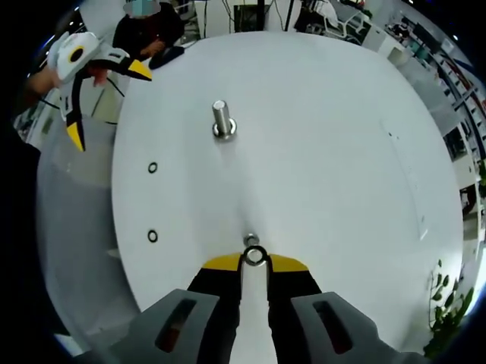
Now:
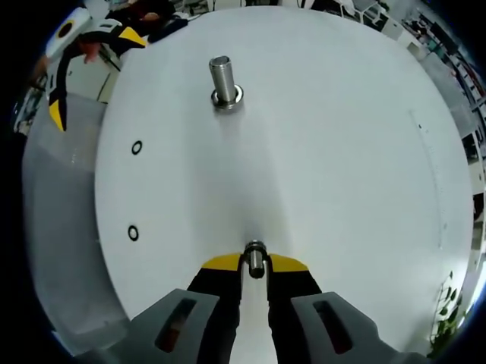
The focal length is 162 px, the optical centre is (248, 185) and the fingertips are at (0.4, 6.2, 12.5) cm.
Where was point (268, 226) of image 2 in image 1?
[264, 229]
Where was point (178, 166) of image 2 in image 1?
[188, 183]
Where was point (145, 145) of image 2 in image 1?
[159, 166]
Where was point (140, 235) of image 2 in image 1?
[158, 237]
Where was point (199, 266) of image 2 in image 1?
[199, 266]
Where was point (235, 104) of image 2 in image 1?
[230, 135]
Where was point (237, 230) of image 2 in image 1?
[237, 231]
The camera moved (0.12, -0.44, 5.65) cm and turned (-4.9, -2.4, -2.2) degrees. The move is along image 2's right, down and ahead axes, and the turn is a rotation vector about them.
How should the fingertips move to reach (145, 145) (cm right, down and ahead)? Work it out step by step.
In image 1: (159, 166)
Lens distortion: too large to triangulate
Depth ≈ 16.4 cm
Right of the camera ≈ -12.7 cm
Down from the camera ≈ -4.8 cm
Offset = (right, down, depth) - fingertips = (-12.7, -4.8, 16.4) - (0.4, 6.2, 12.5) = (-13.1, -11.0, 3.9) cm
Between the fingers? no
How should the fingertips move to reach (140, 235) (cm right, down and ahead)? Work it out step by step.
In image 1: (158, 237)
Lens distortion: too large to triangulate
Depth ≈ 14.5 cm
Right of the camera ≈ -12.2 cm
Down from the camera ≈ 5.6 cm
Offset = (right, down, depth) - fingertips = (-12.2, 5.6, 14.5) - (0.4, 6.2, 12.5) = (-12.6, -0.6, 2.0) cm
Between the fingers? no
